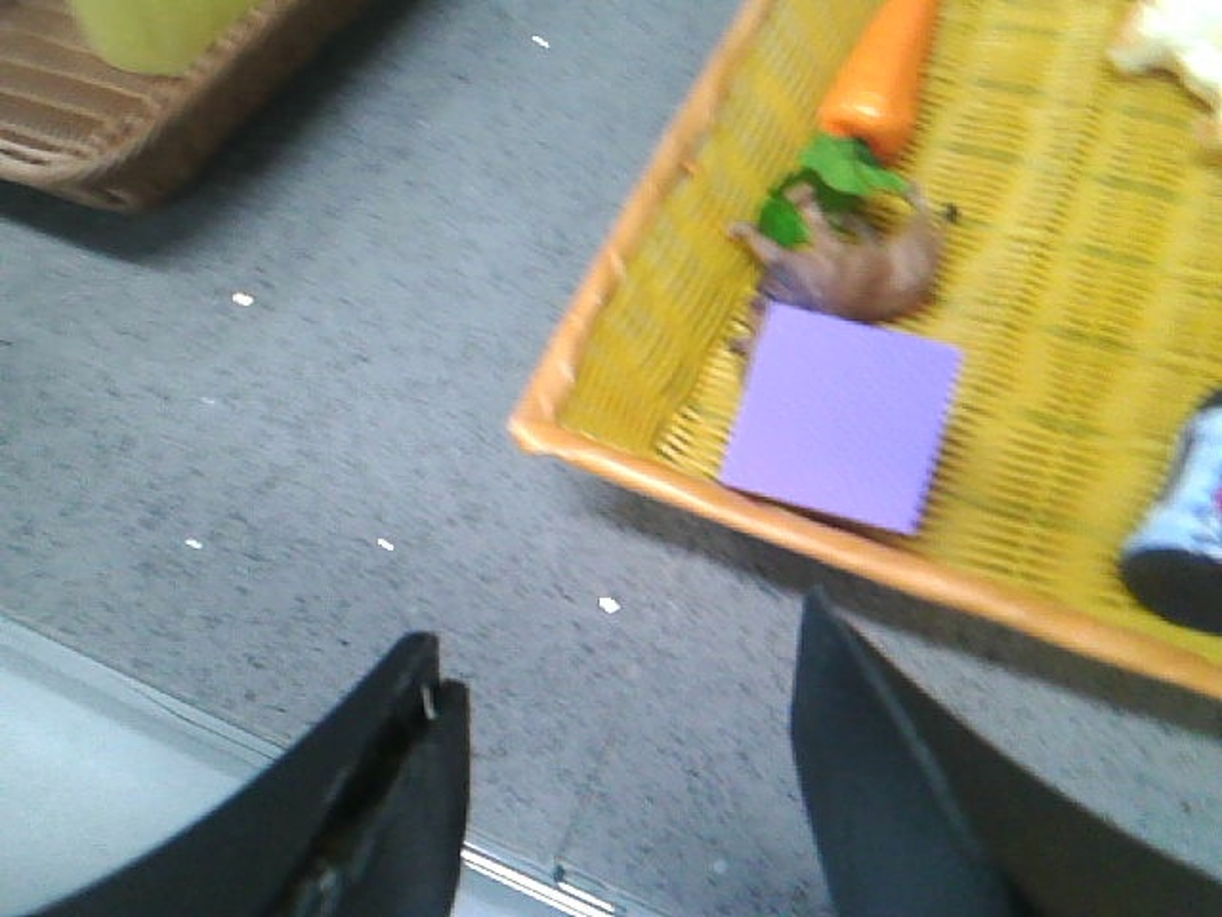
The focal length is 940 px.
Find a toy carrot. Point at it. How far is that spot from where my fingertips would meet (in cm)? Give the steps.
Where the fingertips would meet: pixel (629, 694), depth ≈ 11.7 cm
Toy carrot: pixel (883, 79), depth ≈ 41.3 cm
Forward = object depth - fingertip depth = 41.3 - 11.7 = 29.6 cm
Right of the fingertips ≈ 11.8 cm
Down from the fingertips ≈ -18.7 cm
Total distance = √(forward² + right² + down²) = √(29.6² + 11.8² + (-18.7)²) = 36.9 cm
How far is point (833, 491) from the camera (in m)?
0.287
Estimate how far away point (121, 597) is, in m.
0.349
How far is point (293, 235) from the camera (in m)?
0.441
